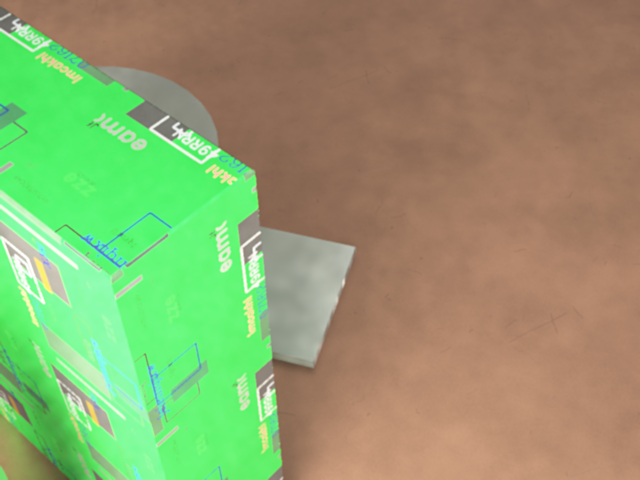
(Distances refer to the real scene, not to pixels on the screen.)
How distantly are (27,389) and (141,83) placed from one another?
0.292m

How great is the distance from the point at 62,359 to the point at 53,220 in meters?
0.091

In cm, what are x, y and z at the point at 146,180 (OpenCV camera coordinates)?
(-5.2, -1.8, 29.9)

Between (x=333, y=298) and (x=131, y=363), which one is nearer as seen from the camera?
(x=131, y=363)

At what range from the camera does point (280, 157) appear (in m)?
0.644

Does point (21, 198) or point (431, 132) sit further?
point (431, 132)

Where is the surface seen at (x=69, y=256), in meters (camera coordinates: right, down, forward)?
(-0.073, 0.005, 0.287)

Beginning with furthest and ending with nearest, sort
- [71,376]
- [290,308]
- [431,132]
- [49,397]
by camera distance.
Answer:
[431,132] > [290,308] > [49,397] > [71,376]

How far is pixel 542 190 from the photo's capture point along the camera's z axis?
2.035 ft

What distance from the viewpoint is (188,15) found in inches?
29.37

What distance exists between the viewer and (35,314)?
35.2 cm

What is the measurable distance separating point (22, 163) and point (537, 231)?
1.210 feet

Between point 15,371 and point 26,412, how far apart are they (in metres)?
0.045

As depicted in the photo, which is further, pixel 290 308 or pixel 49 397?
pixel 290 308

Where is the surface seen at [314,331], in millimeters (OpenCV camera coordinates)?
(-3, 50, 544)

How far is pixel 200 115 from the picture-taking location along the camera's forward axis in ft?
2.129

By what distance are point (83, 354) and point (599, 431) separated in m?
0.287

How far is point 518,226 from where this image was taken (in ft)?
1.971

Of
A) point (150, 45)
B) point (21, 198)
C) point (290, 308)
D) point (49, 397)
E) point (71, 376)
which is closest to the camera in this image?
point (21, 198)

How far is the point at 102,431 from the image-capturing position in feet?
1.267

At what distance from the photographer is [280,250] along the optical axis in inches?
22.96

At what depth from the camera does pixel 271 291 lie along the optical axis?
0.563m

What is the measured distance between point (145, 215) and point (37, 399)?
180 mm
